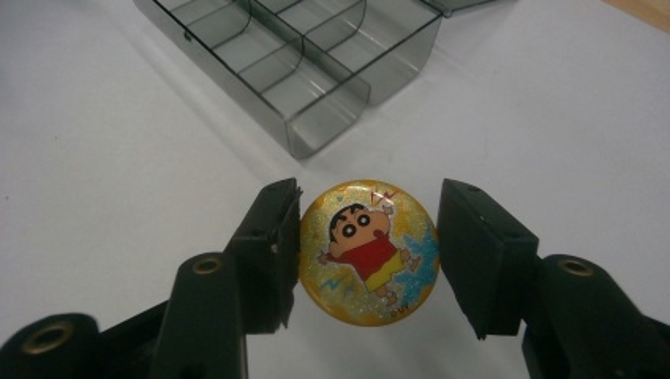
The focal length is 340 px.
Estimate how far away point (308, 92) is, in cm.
23.2
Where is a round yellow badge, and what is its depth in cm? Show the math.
Pixel: (368, 234)
Opposite edges: (369, 180), (369, 324)
Size in pixels = 324 - 180 = 144 px
Physical size ≈ 3.7 cm
Depth = focal length × physical size / size in pixels = 340 × 3.7 / 144 = 8.7 cm
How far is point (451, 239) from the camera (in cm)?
8.9
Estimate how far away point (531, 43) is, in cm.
26.2
